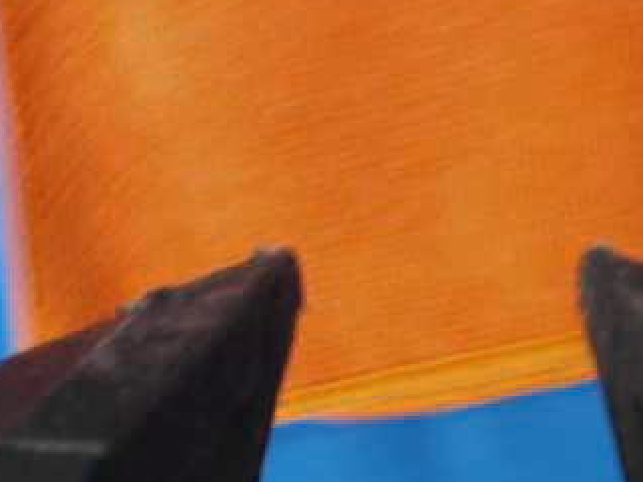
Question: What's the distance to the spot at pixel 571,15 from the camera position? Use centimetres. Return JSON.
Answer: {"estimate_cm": 21.6}

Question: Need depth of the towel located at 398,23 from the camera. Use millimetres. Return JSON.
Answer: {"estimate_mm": 225}

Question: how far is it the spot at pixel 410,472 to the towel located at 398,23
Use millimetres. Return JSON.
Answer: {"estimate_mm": 79}

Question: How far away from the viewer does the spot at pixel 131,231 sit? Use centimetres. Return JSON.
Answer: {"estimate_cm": 24.1}

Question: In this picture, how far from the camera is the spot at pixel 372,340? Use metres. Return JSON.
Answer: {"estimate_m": 0.225}

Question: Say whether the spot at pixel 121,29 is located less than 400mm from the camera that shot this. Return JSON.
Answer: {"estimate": true}

